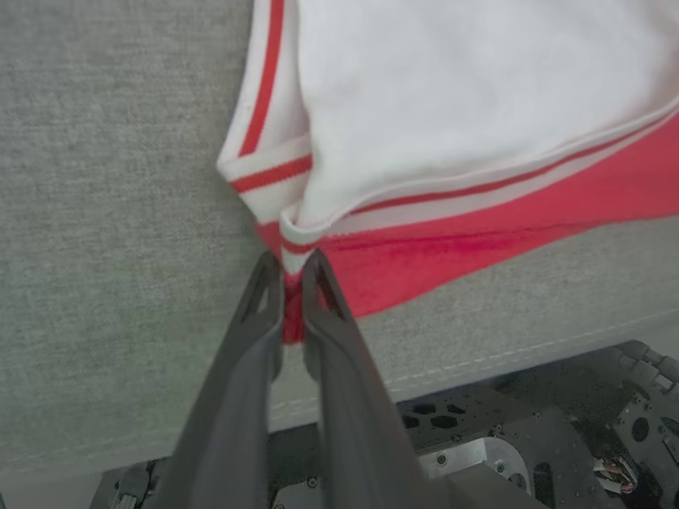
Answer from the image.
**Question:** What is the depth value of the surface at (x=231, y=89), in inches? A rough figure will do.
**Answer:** 4 inches

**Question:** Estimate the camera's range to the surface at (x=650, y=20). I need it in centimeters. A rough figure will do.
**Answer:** 15 centimeters

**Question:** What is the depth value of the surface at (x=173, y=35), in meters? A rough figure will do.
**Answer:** 0.09 meters

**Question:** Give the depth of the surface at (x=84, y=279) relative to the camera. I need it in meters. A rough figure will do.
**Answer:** 0.10 meters

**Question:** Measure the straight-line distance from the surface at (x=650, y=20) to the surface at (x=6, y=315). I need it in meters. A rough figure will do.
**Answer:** 0.23 meters

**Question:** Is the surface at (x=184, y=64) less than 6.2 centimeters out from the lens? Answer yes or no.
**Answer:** no

